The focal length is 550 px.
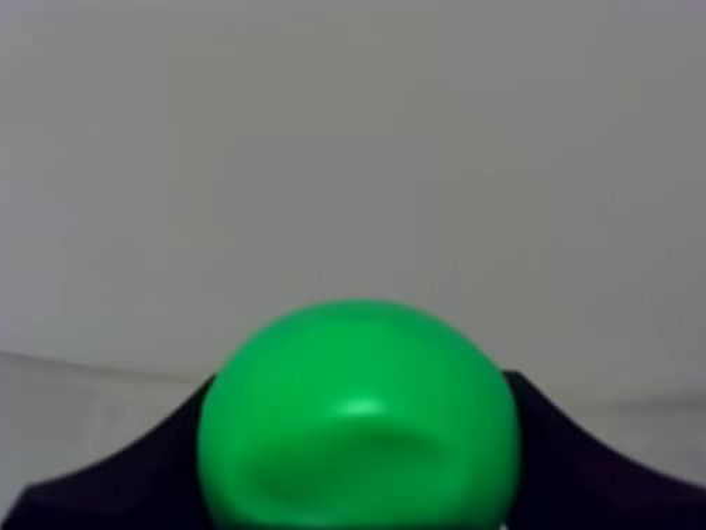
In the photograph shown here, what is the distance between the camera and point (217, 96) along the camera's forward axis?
0.415 metres

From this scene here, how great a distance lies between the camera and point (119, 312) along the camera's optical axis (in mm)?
555

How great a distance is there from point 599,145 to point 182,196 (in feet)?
1.173

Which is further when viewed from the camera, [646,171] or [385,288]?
[385,288]

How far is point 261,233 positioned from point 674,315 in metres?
0.416

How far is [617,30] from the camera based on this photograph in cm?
35.3

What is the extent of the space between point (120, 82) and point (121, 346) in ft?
1.008

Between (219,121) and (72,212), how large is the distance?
0.189 meters

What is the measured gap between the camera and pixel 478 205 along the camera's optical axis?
1.464 ft

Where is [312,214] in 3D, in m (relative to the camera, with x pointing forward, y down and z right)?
(0.467, -0.043, -0.035)

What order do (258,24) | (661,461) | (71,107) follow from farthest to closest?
(661,461)
(71,107)
(258,24)

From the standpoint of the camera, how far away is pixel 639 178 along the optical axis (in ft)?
1.363

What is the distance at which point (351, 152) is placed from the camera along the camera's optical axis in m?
0.432

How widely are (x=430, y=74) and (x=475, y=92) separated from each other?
0.122ft

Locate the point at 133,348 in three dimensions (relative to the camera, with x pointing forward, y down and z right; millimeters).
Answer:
(585, 95, -252)

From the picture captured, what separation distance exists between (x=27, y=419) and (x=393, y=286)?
45.6cm

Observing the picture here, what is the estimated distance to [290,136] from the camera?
0.429m

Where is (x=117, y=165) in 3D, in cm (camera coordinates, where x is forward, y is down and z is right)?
(45.5, -8.9, -21.2)

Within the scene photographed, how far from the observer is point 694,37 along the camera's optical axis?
34.3cm

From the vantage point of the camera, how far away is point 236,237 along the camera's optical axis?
0.486 meters

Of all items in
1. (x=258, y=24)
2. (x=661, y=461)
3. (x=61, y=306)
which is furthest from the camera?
(x=61, y=306)
